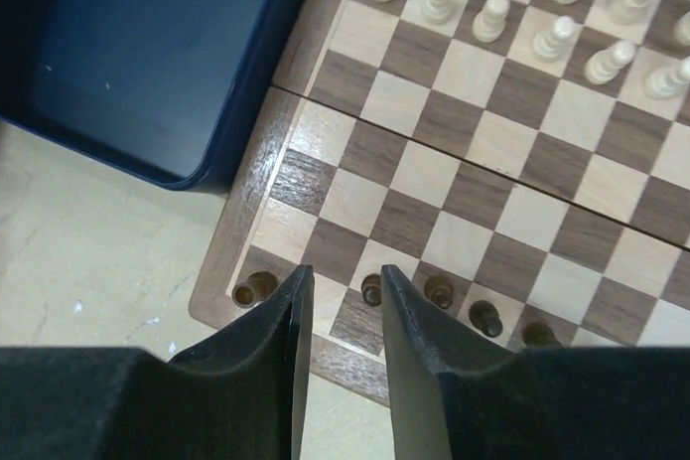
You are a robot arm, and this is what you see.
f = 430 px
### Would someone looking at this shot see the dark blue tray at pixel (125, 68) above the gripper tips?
Yes.

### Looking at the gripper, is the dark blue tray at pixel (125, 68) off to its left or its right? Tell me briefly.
The dark blue tray? left.

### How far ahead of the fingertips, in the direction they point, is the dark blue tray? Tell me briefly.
Something like 6.8 inches.

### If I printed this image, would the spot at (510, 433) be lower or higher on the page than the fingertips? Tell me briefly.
In the image, the spot at (510, 433) appears lower than the fingertips.

